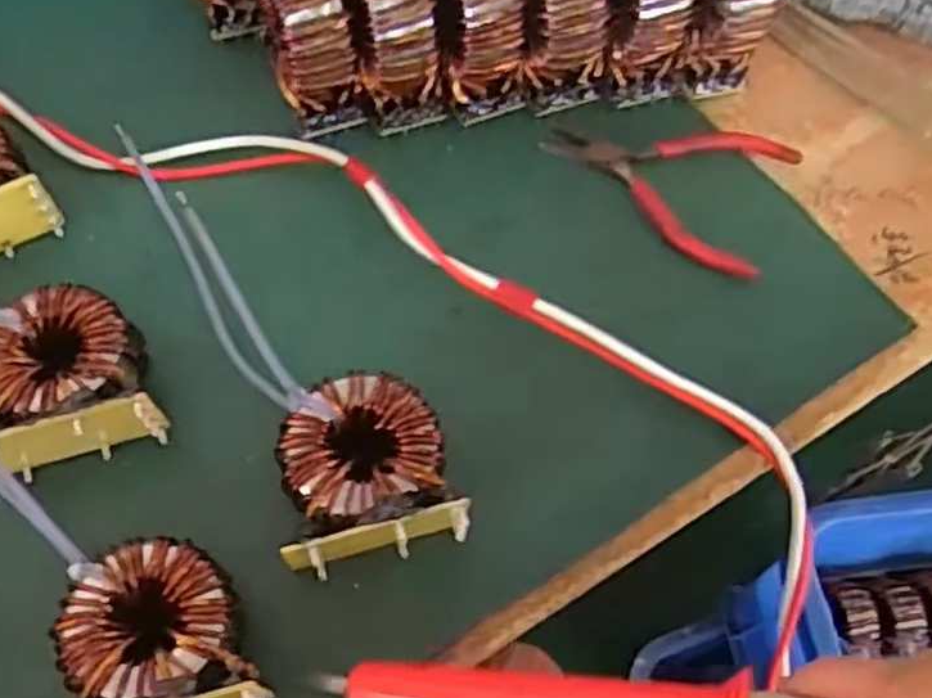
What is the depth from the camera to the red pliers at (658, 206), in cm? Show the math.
Opposite edges: (541, 145), (800, 159)
Physical size across the view: about 13.3 cm
Apparent size = sqrt((800 - 541)^2 + (159 - 145)^2) = 259 px
Focal length: about 890 px
Depth = focal length * physical size / apparent size = 890 * 13.3 / 259 = 45.7 cm
